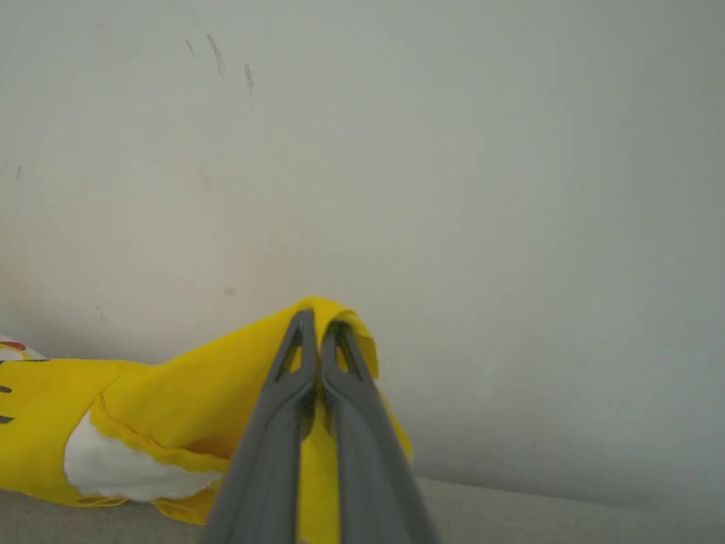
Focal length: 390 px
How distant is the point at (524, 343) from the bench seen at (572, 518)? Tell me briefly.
Around 108mm.
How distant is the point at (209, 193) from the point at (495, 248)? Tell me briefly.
Around 175mm.
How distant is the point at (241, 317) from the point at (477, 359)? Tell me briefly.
Around 172mm.
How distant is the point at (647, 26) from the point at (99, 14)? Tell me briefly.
Around 259mm.
